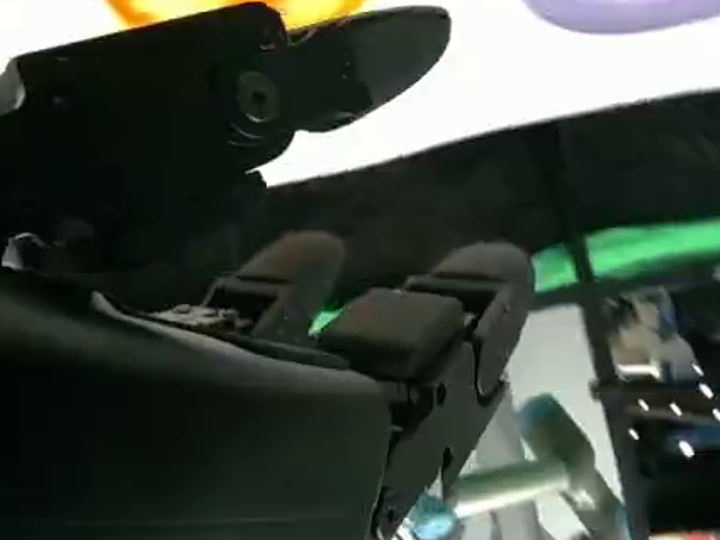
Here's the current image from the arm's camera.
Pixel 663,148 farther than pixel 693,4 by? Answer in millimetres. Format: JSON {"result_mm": 514}
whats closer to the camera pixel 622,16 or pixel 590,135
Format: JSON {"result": "pixel 622,16"}
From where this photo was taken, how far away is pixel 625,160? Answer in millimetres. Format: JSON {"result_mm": 832}
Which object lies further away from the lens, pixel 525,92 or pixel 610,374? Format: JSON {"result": "pixel 610,374"}
